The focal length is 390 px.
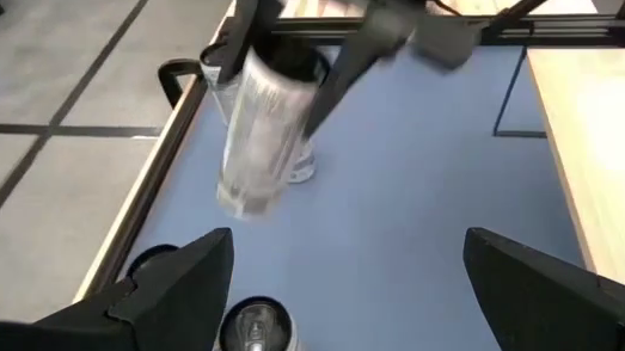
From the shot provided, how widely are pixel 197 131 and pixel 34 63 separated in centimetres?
225.0

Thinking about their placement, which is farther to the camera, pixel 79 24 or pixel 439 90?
pixel 79 24

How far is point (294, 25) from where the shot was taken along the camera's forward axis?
2.732ft

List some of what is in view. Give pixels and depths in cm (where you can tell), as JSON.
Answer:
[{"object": "table", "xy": [387, 198], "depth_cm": 58.1}, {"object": "canned beverage", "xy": [262, 127]}]

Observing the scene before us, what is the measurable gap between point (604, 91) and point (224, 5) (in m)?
2.517

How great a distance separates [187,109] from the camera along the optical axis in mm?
726

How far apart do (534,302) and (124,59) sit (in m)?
2.544

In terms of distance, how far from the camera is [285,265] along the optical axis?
0.528 m

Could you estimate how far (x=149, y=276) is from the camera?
7.5 centimetres

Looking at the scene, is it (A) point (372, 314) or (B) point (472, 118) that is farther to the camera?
(B) point (472, 118)

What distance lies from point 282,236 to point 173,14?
243.7cm

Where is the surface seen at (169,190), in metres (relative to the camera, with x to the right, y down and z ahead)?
(-0.236, 0.025, 0.638)

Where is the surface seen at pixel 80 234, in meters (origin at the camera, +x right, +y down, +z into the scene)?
(-0.904, 0.231, 1.500)

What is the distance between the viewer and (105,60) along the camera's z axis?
225.7 centimetres

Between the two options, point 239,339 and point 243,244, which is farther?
point 243,244

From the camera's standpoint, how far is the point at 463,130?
661 millimetres

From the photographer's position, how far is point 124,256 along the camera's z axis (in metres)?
0.550

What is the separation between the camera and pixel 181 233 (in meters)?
0.579
